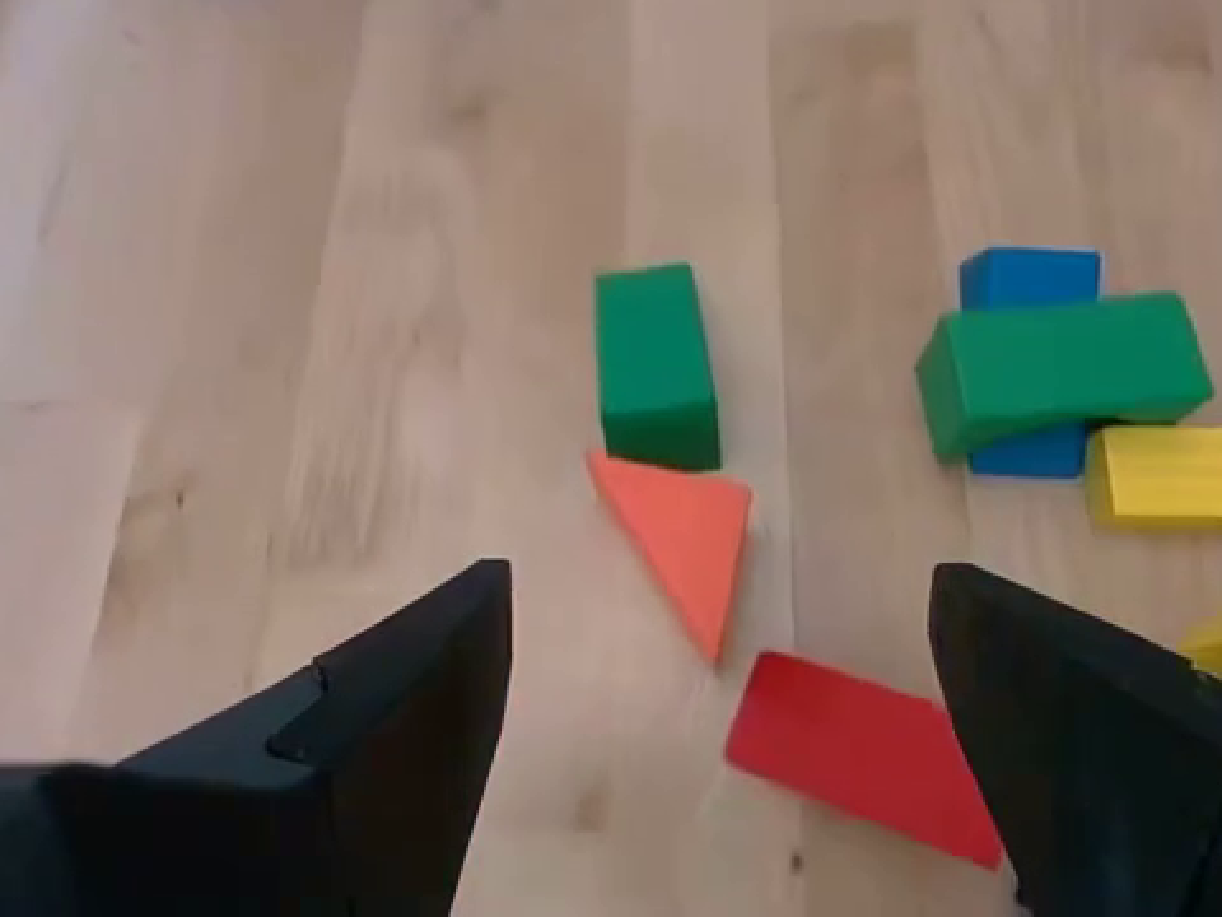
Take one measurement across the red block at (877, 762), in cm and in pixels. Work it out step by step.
Physical size ≈ 2.8 cm
Edges: (857, 813), (904, 697)
Apparent size = sqrt((904 - 857)^2 + (813 - 697)^2) = 125 px
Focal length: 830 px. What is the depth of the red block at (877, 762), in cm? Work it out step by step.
Depth = focal length * physical size / apparent size = 830 * 2.8 / 125 = 18.6 cm
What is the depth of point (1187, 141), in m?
0.252
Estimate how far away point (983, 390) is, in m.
0.200
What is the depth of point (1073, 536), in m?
0.215
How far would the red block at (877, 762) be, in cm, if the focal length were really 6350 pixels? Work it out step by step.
Depth = focal length * physical size / apparent size = 6350 * 2.8 / 125 = 142.2 cm
